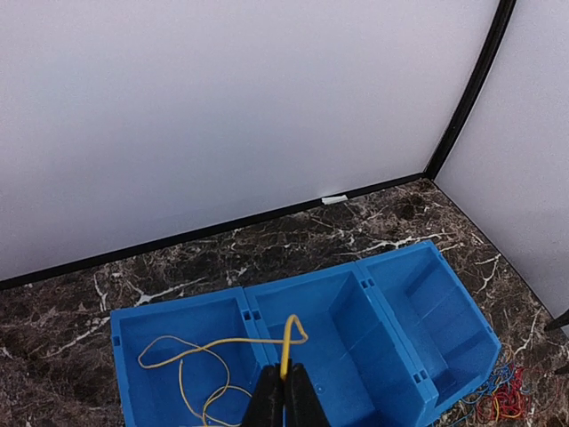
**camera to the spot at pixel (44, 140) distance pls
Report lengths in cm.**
about 30.0 cm

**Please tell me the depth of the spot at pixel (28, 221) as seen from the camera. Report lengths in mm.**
about 357 mm

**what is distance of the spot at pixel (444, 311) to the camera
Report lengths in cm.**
about 41.1 cm

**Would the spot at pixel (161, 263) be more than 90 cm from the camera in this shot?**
nope

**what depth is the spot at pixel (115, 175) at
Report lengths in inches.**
about 15.5 in

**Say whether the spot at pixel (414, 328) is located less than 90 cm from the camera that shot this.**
yep

